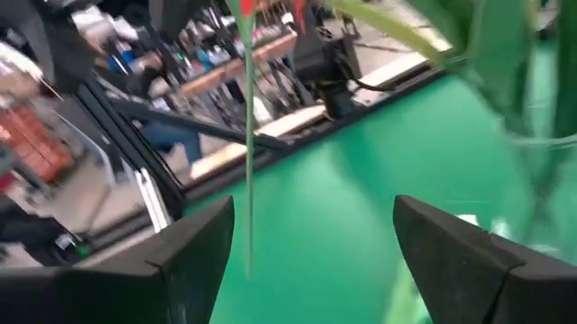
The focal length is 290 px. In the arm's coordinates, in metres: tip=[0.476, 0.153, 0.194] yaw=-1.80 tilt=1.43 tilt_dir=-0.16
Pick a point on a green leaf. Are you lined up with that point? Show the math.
Green leaf: at (565, 112)
Spot straight below the gripper: below the image
Gap right in the image: about 0.129 m
Gap up in the image: about 0.059 m
Image right, in the arm's axes = (cos(yaw), sin(yaw)) = (cos(-1.80), sin(-1.80)) = (-0.227, -0.974)
Image up, in the arm's axes = (-sin(yaw), cos(yaw)) = (0.974, -0.227)
Move = gap right * image right + gap up * image up = 0.129 * (-0.227, -0.974) + 0.059 * (0.974, -0.227) = (0.028, -0.139) m
Target = tip + move = (0.476, 0.153) + (0.028, -0.139) = (0.504, 0.014) m
Distance to move = sqrt(0.028^2 + (-0.139)^2) = 0.142 m
Lined up (within 0.02 m)? 0.142 >= 0.02, so no
